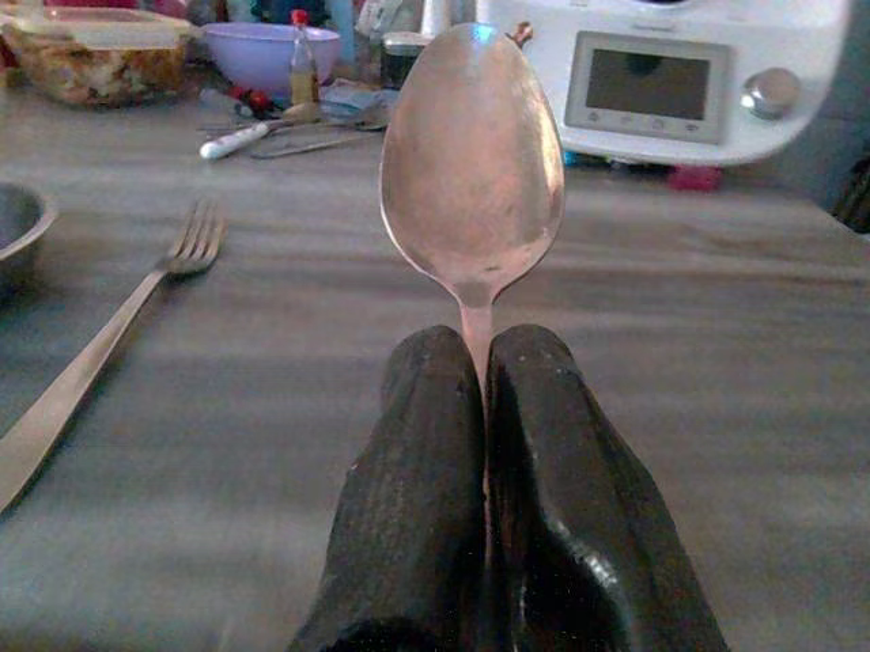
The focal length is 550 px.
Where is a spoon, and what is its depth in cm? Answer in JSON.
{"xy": [472, 175], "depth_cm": 12.3}
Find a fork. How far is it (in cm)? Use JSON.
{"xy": [25, 447], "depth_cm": 15.1}
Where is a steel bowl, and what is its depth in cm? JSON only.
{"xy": [29, 211], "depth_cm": 24.0}
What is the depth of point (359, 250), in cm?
28.0
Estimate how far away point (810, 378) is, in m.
0.215
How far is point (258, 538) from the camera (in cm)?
13.7
